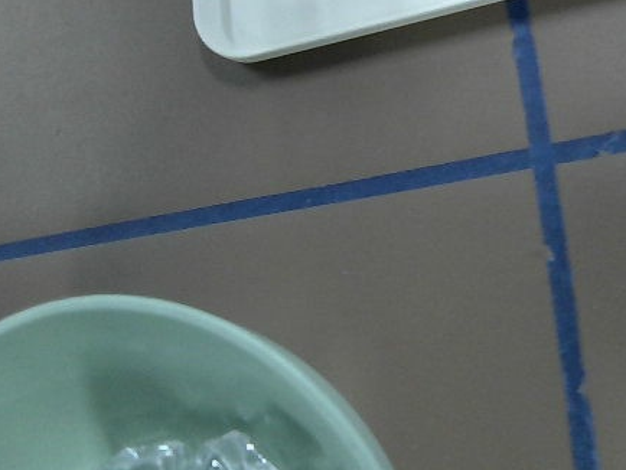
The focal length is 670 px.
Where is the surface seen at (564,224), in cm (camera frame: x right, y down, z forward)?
(11.2, -0.5, 28.9)

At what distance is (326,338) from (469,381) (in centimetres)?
7.1

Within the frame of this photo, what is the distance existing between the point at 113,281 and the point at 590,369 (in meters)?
0.25

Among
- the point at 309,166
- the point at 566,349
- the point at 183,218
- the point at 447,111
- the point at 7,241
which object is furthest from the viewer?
the point at 7,241

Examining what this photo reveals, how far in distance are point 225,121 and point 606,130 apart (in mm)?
192

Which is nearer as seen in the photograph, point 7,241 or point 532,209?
point 532,209

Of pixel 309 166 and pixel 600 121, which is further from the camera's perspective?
pixel 309 166

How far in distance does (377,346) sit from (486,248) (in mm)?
69

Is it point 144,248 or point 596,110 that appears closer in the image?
point 596,110

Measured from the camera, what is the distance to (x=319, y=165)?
337 millimetres

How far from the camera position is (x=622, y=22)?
29.0 cm

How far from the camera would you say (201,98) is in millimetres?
369

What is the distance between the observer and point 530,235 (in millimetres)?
294

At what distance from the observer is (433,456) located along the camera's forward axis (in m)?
0.30

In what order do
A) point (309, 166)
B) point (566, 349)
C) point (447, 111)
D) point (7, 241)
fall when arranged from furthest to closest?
point (7, 241) > point (309, 166) > point (447, 111) > point (566, 349)

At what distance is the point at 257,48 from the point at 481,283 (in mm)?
169

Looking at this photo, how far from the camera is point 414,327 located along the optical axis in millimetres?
309

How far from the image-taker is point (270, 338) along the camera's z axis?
1.101ft

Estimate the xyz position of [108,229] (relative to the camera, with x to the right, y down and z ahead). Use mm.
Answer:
(-113, -3, 381)

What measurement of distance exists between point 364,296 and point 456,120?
9.5cm

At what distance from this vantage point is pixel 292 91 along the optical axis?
1.142ft

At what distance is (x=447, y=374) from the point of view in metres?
0.30

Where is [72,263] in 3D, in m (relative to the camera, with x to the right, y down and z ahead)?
(-0.135, 0.016, 0.387)
